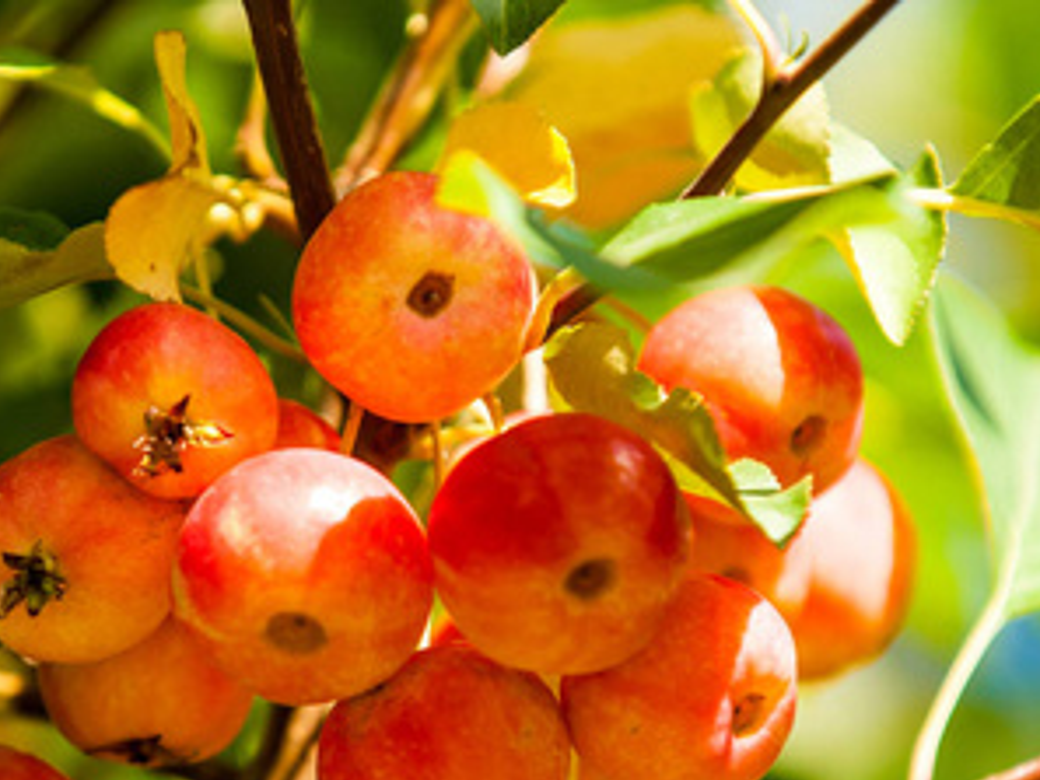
Width across the orange crabapple seen at <558, 543>, please. In cm, please. A rough figure will do.
3 centimetres
Need depth of the cluster of crabapples seen at <495, 557> from the camera. In cm, please. A rough figure will do.
36 centimetres
